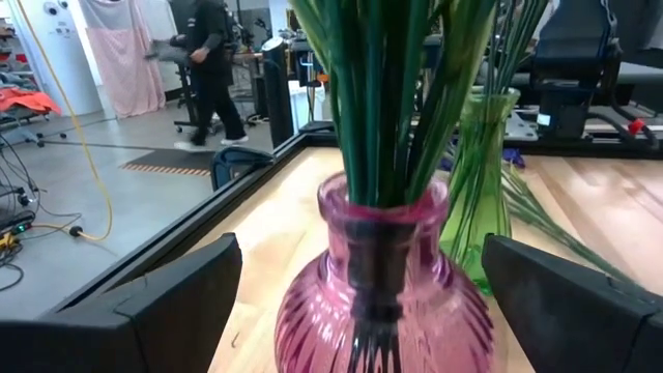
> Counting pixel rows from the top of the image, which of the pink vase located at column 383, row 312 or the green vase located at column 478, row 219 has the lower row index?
The green vase
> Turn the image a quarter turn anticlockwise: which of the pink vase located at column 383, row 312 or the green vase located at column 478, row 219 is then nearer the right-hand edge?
The pink vase
